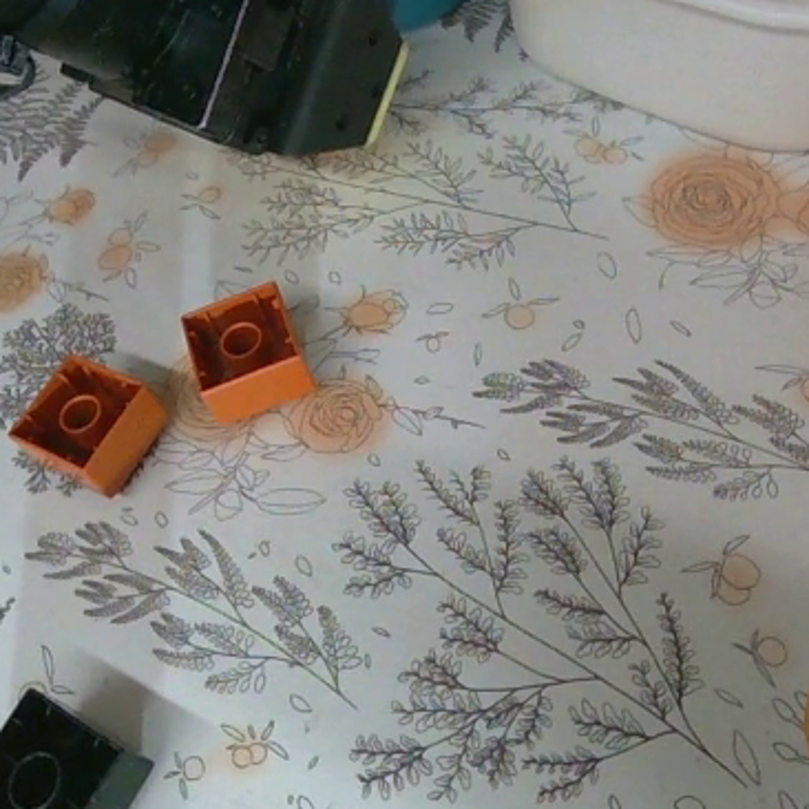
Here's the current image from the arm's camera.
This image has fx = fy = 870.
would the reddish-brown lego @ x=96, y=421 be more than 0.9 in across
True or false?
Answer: true
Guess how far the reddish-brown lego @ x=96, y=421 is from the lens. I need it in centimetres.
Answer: 25.3 cm
